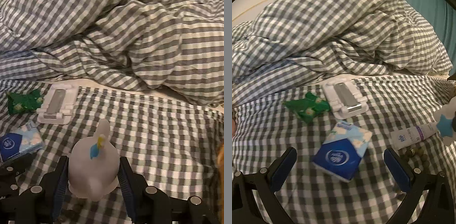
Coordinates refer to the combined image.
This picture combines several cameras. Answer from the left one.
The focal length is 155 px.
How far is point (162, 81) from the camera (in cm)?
24.8
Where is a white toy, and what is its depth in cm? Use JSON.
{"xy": [93, 165], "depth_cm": 9.9}
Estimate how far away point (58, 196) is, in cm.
7.7
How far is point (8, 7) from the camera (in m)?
0.233
